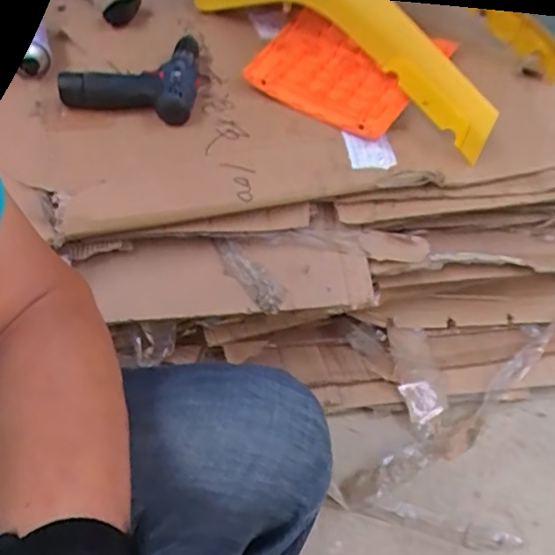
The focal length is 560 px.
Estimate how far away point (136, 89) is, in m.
0.821
